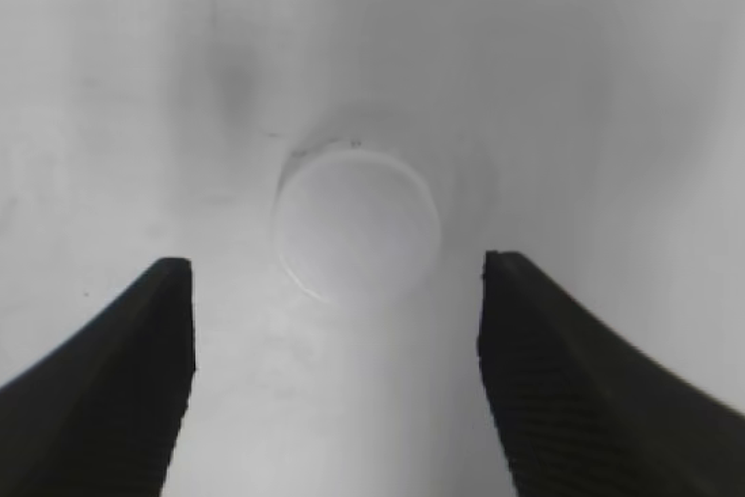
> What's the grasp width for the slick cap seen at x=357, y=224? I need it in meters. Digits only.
0.041
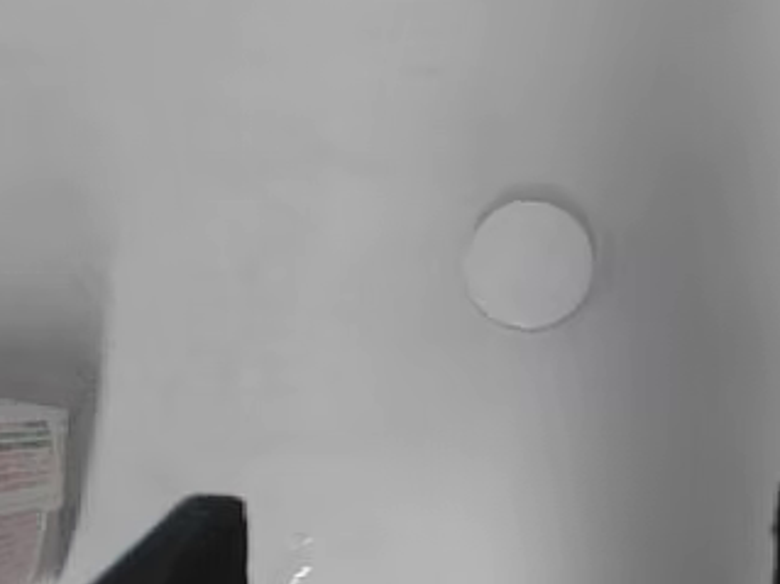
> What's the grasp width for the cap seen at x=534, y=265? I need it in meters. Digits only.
0.038
